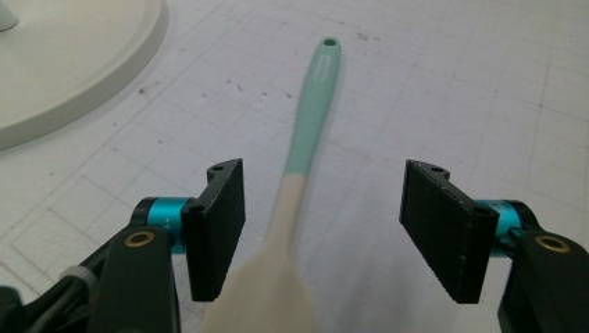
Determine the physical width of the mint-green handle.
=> around 0.017 m
